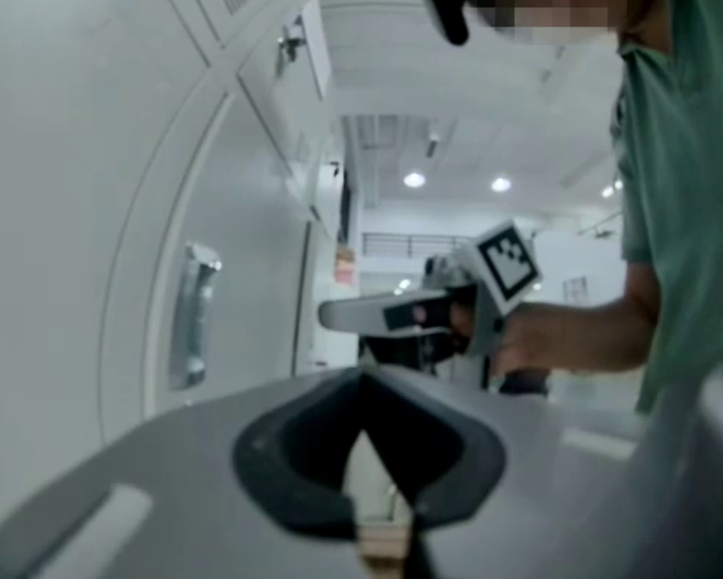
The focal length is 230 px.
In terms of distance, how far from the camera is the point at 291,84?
0.847 ft

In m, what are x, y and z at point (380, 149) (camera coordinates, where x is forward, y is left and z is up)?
(4.625, -0.450, 3.261)

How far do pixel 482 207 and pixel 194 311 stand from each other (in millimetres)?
7843

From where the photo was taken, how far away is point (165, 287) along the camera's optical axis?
0.414 ft

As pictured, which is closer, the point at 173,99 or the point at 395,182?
the point at 173,99

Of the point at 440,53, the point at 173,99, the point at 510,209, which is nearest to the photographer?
the point at 173,99

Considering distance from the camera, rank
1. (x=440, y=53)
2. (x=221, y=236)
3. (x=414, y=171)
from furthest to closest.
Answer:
(x=414, y=171)
(x=440, y=53)
(x=221, y=236)

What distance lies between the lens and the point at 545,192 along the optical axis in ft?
17.610

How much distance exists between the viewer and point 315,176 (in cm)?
43.7

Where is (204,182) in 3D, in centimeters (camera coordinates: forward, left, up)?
(14.8, 12.8, 8.3)

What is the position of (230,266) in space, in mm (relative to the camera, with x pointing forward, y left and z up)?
(200, 128, 20)

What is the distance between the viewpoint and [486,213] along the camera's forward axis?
20.900 feet

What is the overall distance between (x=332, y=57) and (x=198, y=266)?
1839 millimetres

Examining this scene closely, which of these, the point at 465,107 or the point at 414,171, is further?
the point at 414,171

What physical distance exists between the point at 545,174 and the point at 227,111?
7.442 m

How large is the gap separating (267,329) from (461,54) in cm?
189.3

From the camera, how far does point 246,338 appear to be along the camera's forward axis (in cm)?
23.9

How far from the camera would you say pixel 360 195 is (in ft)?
19.441

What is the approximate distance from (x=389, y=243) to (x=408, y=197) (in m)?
1.617

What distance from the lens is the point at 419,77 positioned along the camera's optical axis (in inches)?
45.06

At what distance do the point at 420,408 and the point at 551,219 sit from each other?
8687 mm

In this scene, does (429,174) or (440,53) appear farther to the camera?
(429,174)

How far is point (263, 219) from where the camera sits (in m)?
0.253
